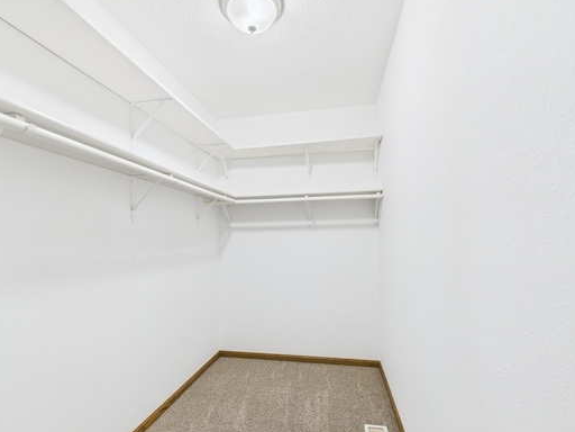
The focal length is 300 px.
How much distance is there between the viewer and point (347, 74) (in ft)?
7.93

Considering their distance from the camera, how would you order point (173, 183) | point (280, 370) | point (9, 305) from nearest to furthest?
1. point (9, 305)
2. point (173, 183)
3. point (280, 370)

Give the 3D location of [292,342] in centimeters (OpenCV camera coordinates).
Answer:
(5, 129, 304)

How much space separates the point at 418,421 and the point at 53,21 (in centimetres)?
234

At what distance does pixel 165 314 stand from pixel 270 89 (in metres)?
2.02

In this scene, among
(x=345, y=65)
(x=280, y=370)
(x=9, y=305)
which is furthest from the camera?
(x=280, y=370)

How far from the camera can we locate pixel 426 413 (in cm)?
132

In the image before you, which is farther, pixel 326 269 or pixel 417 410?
pixel 326 269

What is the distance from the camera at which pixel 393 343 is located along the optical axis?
212cm

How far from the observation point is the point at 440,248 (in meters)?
1.09

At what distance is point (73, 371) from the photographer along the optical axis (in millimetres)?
1431

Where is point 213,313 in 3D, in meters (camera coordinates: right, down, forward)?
(-0.76, 1.00, 3.04)

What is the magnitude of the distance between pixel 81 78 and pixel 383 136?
206 cm

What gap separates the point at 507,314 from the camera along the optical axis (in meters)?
0.66

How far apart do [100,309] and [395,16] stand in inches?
93.5

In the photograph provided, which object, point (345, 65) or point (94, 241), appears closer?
point (94, 241)

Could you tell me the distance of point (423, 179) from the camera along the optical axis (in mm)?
1310

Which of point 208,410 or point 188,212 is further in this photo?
point 188,212

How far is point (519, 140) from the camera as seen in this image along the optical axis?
2.00 feet

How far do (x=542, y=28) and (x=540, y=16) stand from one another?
26 mm

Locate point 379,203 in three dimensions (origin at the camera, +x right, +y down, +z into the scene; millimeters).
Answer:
(843, -118, 2799)

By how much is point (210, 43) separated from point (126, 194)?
3.67 ft

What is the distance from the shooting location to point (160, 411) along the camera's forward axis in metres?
2.08
